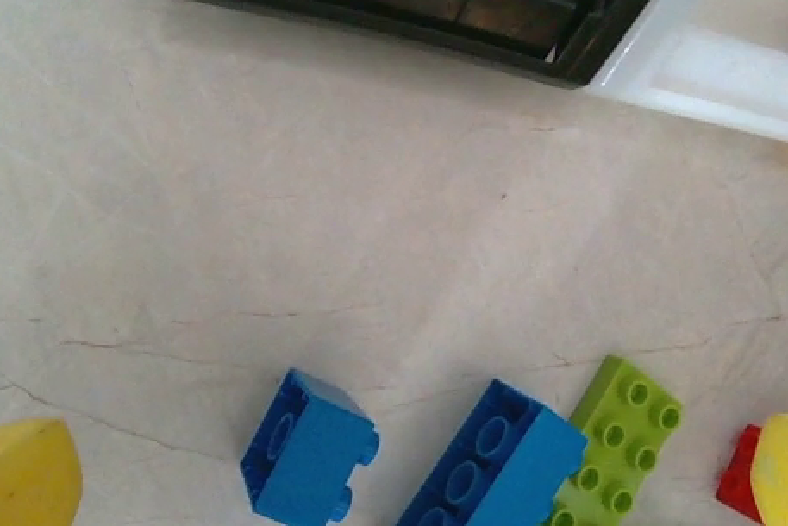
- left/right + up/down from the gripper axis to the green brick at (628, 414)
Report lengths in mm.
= 74 to the right, 94 down
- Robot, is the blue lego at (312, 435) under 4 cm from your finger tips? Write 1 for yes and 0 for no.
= 0
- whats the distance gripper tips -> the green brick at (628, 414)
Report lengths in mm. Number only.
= 159
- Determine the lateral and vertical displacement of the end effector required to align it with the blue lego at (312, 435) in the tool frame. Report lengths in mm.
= 25 to the left, 56 down
